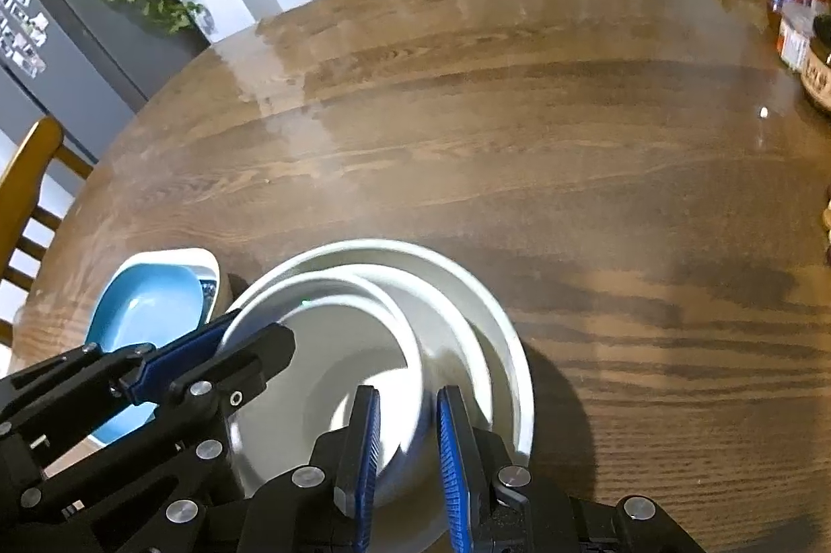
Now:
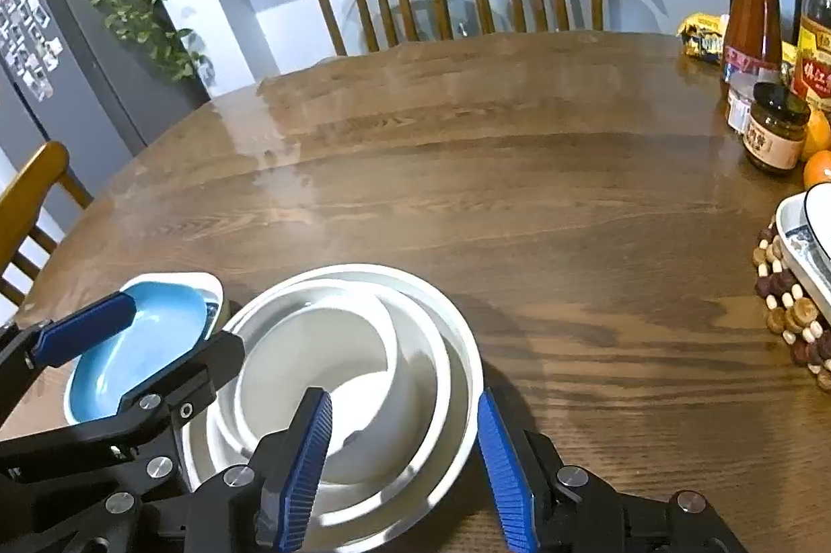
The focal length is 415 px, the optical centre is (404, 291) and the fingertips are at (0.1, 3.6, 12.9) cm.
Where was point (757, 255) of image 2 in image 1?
[828, 217]
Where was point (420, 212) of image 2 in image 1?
[444, 157]
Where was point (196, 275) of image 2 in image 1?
[192, 252]
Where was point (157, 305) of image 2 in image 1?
[153, 288]
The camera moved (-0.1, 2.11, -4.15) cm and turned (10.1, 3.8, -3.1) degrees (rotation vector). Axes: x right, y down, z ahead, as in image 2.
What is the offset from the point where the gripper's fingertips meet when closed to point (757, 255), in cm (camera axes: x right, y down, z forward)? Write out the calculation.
Match in image 1: (828, 217)
Lens distortion: too large to triangulate
Depth by eye ≈ 20.3 cm
Right of the camera ≈ 23.8 cm
Down from the camera ≈ -2.4 cm
Offset = (right, down, depth) - fingertips = (23.8, -2.4, 20.3) - (0.1, 3.6, 12.9) = (23.7, -6.0, 7.4) cm
Is that point where the fingertips would close? no
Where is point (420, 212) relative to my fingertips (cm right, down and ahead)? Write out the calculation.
Match in image 1: (444, 157)
Lens distortion: too large to triangulate
Depth by eye ≈ 31.2 cm
Right of the camera = (x - centre x) · depth / focal length = (420 - 404) · 31.2 / 415 = 1.2 cm
Down from the camera = (y - centre y) · depth / focal length = (212 - 291) · 31.2 / 415 = -5.9 cm
Offset = (right, down, depth) - fingertips = (1.2, -5.9, 31.2) - (0.1, 3.6, 12.9) = (1.1, -9.5, 18.3) cm
Is that point where the fingertips would close? no
